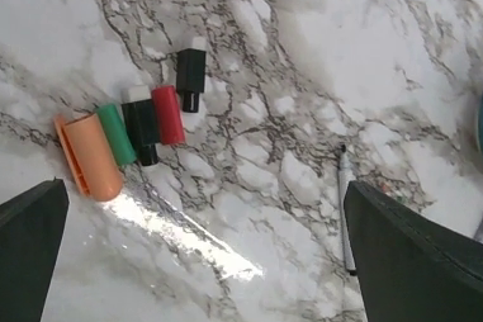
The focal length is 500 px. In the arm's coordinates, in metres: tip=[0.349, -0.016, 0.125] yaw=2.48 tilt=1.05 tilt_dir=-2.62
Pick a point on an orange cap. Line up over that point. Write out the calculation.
Orange cap: at (89, 156)
Spot straight below the gripper: (103, 183)
Offset right in the image ≈ -0.007 m
Offset up in the image ≈ 0.012 m
Image right, in the arm's axes = (cos(yaw), sin(yaw)) = (cos(2.48), sin(2.48)) = (-0.789, 0.614)
Image up, in the arm's axes = (-sin(yaw), cos(yaw)) = (-0.614, -0.789)
Move = offset right × image right + offset up × image up = -0.007 × (-0.789, 0.614) + 0.012 × (-0.614, -0.789) = (-0.002, -0.014) m
Target = tip + move = (0.349, -0.016) + (-0.002, -0.014) = (0.347, -0.030) m
Distance to move = √((-0.002)² + (-0.014)²) = 0.014 m
Lined up already (within 0.02 m)? 0.014 < 0.02, so yes
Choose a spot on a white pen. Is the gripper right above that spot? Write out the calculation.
White pen: at (345, 169)
Spot straight below the gripper: (103, 183)
Offset right in the image ≈ 0.170 m
Offset up in the image ≈ 0.004 m
Image right, in the arm's axes = (cos(yaw), sin(yaw)) = (cos(2.48), sin(2.48)) = (-0.789, 0.614)
Image up, in the arm's axes = (-sin(yaw), cos(yaw)) = (-0.614, -0.789)
Move = offset right × image right + offset up × image up = 0.170 × (-0.789, 0.614) + 0.004 × (-0.614, -0.789) = (-0.137, 0.101) m
Target = tip + move = (0.349, -0.016) + (-0.137, 0.101) = (0.212, 0.085) m
Distance to move = √((-0.137)² + 0.101²) = 0.170 m
Lined up (within 0.02 m)? 0.170 ≥ 0.02, so no
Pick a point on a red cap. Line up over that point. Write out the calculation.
Red cap: at (165, 96)
Spot straight below the gripper: (103, 183)
Offset right in the image ≈ 0.036 m
Offset up in the image ≈ 0.043 m
Image right, in the arm's axes = (cos(yaw), sin(yaw)) = (cos(2.48), sin(2.48)) = (-0.789, 0.614)
Image up, in the arm's axes = (-sin(yaw), cos(yaw)) = (-0.614, -0.789)
Move = offset right × image right + offset up × image up = 0.036 × (-0.789, 0.614) + 0.043 × (-0.614, -0.789) = (-0.055, -0.012) m
Target = tip + move = (0.349, -0.016) + (-0.055, -0.012) = (0.294, -0.028) m
Distance to move = √((-0.055)² + (-0.012)²) = 0.056 m
Lined up already (within 0.02 m)? 0.056 ≥ 0.02, so no
